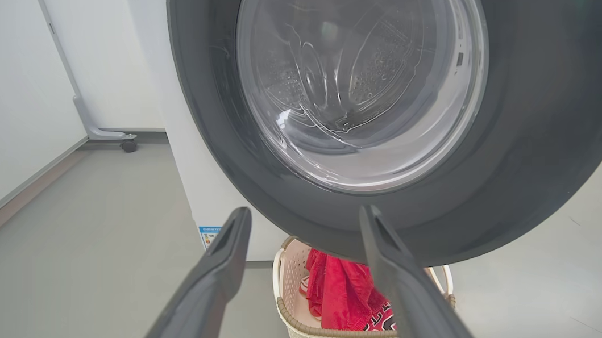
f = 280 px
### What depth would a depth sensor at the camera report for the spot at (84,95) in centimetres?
~103.0 centimetres

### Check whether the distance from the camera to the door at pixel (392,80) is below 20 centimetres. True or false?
false

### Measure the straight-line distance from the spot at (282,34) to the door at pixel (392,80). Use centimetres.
~18.3 centimetres

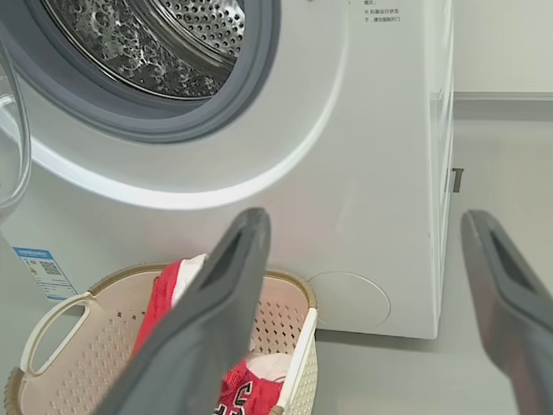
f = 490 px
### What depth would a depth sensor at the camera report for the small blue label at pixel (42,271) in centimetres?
~72.6 centimetres

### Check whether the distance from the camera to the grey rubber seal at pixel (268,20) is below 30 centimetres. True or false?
false

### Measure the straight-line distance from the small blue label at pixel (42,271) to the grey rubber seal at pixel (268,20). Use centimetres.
~50.0 centimetres

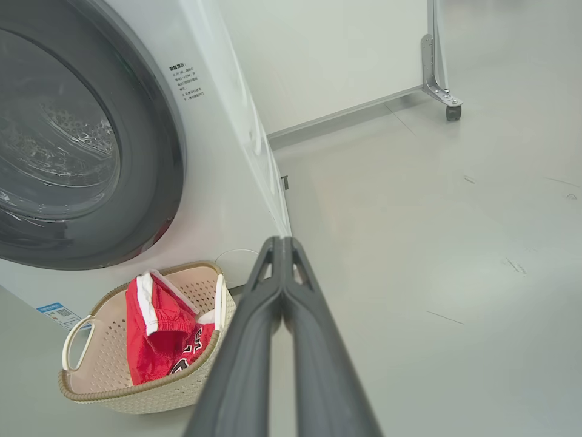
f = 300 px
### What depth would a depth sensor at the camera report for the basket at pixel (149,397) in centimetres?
~41.5 centimetres

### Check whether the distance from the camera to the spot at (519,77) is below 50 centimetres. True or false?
false

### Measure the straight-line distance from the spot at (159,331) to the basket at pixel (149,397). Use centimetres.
~10.0 centimetres

